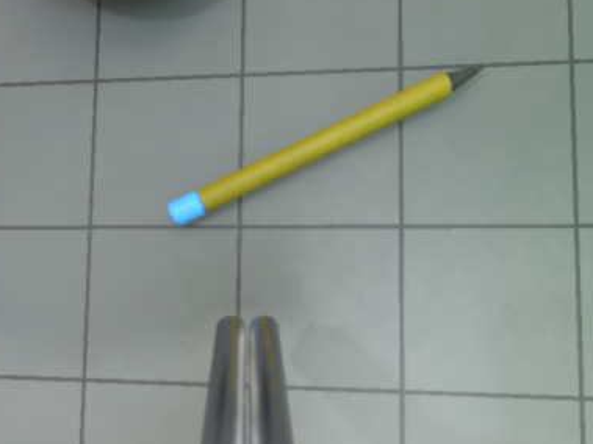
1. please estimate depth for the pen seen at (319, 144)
15.1 centimeters.
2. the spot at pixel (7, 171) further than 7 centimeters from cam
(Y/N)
Y.
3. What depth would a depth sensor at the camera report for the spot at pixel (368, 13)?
17.1 centimeters.
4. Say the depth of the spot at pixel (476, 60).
16.7 centimeters.
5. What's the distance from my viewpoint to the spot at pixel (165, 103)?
16.4 centimeters.
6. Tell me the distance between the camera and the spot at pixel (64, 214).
15.5 centimeters.
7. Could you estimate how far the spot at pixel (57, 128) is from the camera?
16.2 centimeters.
